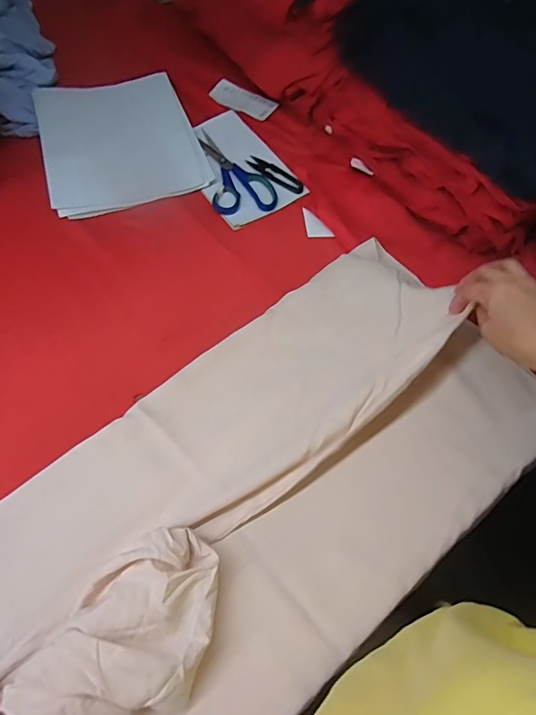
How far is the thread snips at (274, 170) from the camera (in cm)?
64.5
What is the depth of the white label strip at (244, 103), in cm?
72.2
